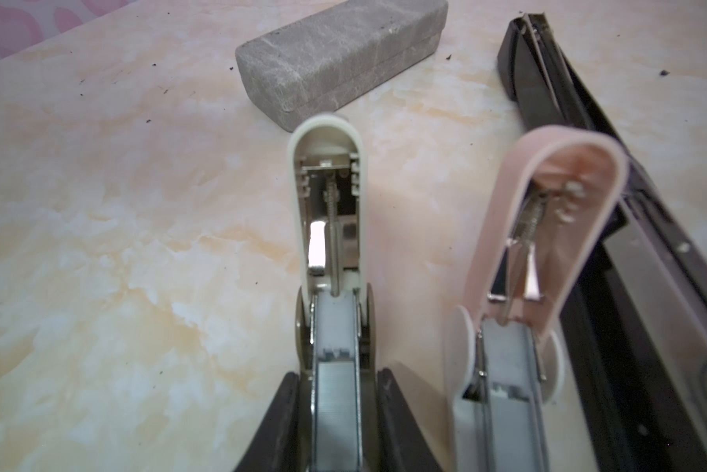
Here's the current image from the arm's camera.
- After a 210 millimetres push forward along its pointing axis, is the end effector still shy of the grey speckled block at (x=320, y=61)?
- no
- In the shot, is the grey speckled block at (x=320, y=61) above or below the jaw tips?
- above
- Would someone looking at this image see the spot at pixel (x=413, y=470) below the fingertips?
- yes
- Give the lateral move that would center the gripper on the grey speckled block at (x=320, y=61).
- 7 millimetres to the left
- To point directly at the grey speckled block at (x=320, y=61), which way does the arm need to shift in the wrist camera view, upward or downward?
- up
